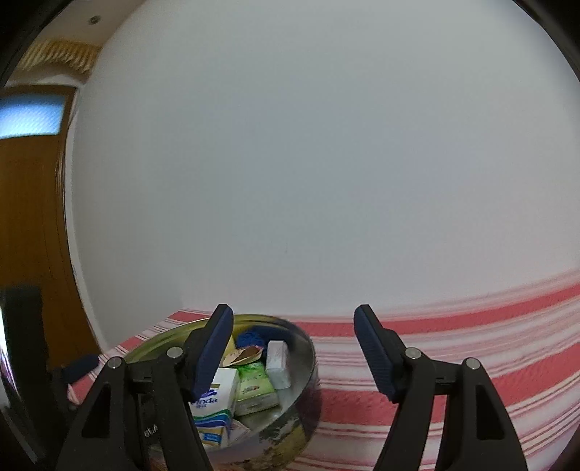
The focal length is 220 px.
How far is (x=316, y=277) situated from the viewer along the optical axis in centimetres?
48.4

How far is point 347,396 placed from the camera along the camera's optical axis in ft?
0.840

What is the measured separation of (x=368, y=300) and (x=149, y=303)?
31.18 inches

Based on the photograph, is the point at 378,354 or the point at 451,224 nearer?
the point at 378,354

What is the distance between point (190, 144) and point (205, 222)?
0.720ft

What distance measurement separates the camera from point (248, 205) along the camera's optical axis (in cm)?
50.1

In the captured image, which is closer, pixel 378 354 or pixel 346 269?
pixel 378 354

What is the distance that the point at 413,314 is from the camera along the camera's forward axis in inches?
16.34

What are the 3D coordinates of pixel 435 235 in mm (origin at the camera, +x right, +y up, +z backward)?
(295, 20, -376)

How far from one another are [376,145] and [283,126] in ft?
0.646

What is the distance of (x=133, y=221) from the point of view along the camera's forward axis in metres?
0.666

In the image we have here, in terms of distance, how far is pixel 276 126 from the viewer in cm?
42.6

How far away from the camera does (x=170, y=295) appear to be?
67.0 centimetres

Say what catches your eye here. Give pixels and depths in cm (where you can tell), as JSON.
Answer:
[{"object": "bowl", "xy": [310, 358]}, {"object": "brown door", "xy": [29, 217]}, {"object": "plain white wall", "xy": [326, 162], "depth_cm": 42.1}, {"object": "white bar", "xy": [278, 363], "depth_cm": 25.0}]

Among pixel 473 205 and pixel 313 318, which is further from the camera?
pixel 313 318

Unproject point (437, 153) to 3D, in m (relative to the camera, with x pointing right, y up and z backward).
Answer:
(0.290, 0.181, -0.334)

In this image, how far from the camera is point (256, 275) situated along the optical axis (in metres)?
0.534

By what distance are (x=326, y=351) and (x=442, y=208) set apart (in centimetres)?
35.9
